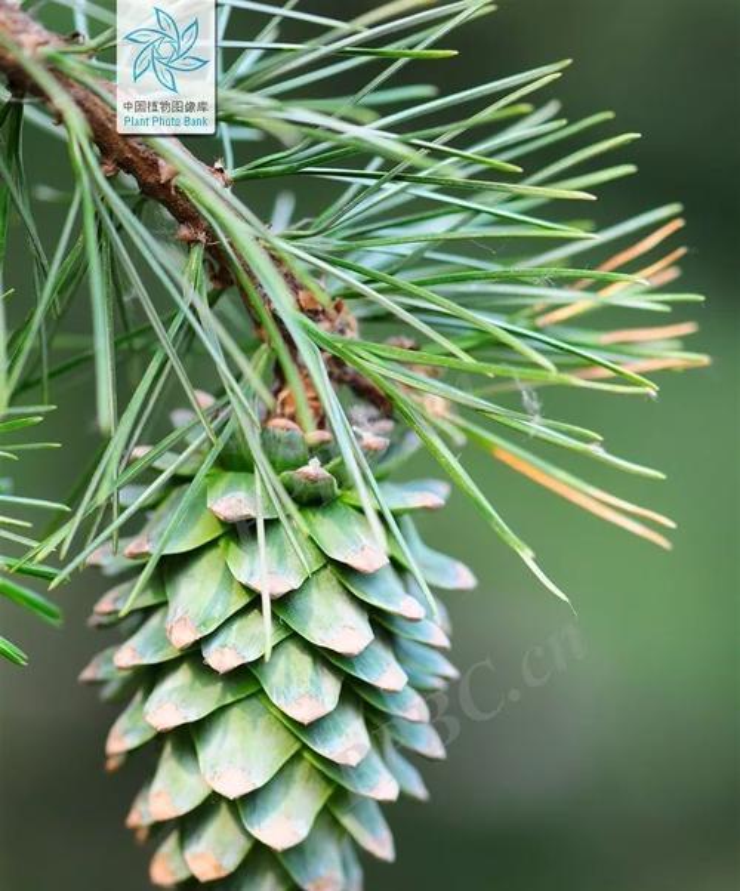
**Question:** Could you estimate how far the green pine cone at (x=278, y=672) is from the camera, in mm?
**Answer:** I'd estimate 291 mm.

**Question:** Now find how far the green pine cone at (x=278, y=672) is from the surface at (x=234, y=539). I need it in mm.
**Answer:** About 24 mm, straight-line.

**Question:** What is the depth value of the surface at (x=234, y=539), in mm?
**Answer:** About 298 mm from the camera.

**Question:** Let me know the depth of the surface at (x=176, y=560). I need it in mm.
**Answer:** 300 mm, roughly.

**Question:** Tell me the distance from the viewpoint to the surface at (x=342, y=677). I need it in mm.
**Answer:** The depth is 297 mm.

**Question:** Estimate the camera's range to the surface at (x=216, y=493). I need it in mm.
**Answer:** 294 mm.

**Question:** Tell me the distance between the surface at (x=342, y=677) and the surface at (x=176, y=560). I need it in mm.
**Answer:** They're about 35 mm apart.

